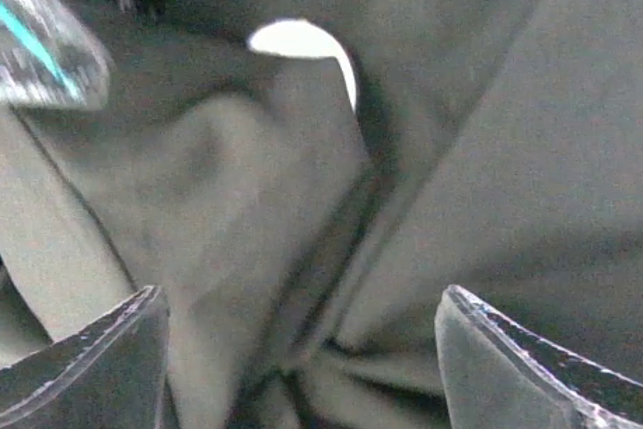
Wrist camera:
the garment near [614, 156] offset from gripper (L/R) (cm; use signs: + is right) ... 7.9
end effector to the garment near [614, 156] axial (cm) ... 2.9
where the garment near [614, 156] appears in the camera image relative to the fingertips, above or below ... above
